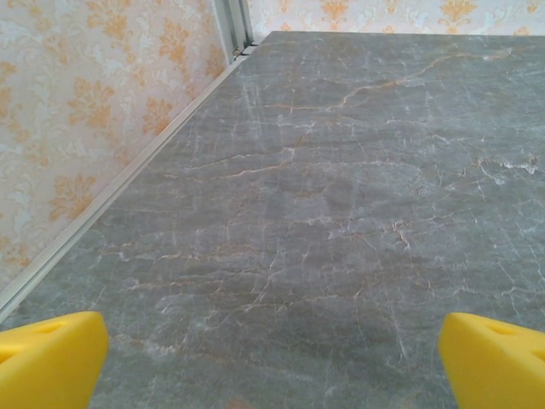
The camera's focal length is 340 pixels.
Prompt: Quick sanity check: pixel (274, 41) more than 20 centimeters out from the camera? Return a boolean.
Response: true

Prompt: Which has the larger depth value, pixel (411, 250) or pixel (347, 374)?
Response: Looks like pixel (411, 250).

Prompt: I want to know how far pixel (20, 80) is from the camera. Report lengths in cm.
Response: I'd say 26.6 centimeters.

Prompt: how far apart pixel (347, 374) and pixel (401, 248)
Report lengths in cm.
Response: approx 8.4 centimeters

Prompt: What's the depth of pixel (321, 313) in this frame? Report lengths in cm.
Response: I'd estimate 18.8 centimeters.

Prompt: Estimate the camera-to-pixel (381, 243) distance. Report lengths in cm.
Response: Around 21.2 centimeters.

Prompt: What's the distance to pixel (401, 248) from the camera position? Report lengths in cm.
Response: Pixel (401, 248) sits about 20.8 centimeters away.

